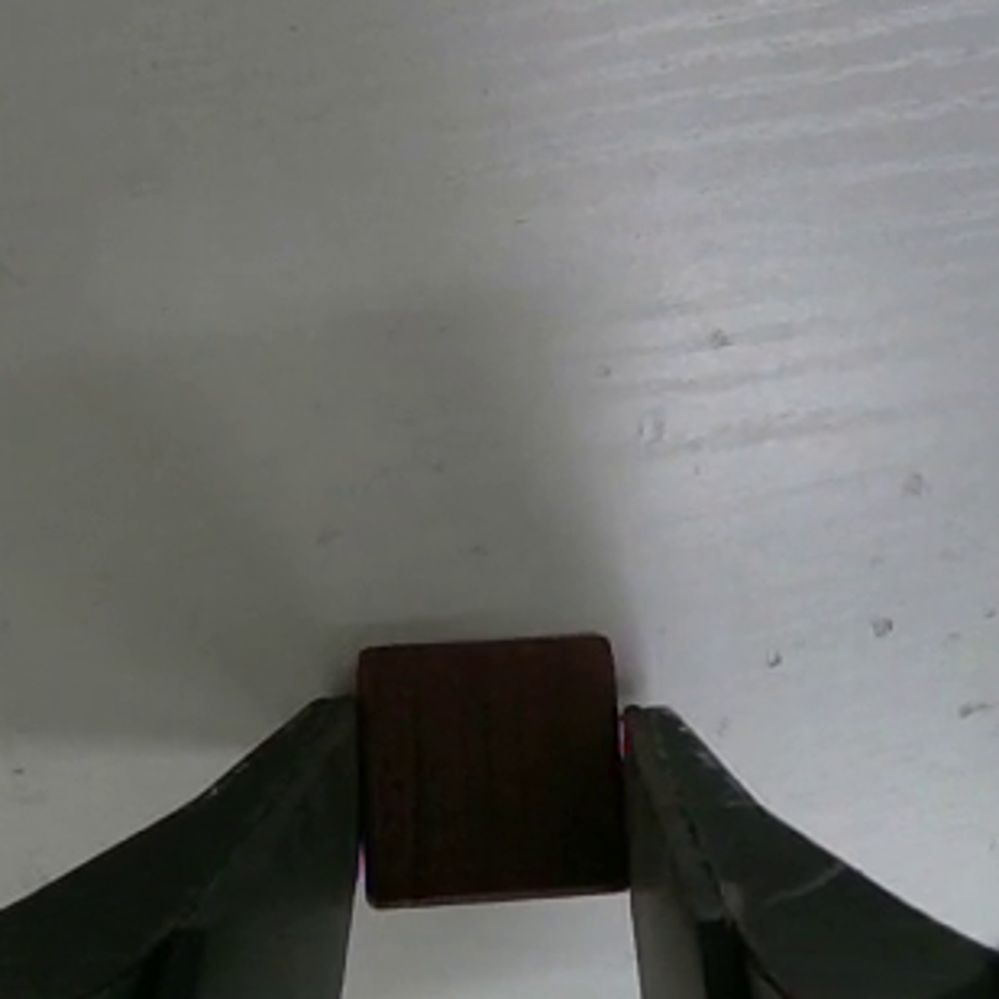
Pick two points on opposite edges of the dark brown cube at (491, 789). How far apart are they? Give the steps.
Real span ≈ 2.9 cm
Opposite edges: (483, 645), (498, 896)
Apparent span = √((498 - 483)² + (896 - 645)²) = 251 px
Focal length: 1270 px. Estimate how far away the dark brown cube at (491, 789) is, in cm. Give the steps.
Distance = focal length · real span / apparent span = 1270 · 2.9 / 251 = 14.7 cm
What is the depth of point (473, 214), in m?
0.118
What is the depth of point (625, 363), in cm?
12.8
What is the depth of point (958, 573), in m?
0.148
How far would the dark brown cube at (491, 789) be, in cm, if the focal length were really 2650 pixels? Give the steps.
Distance = focal length · real span / apparent span = 2650 · 2.9 / 251 = 30.6 cm
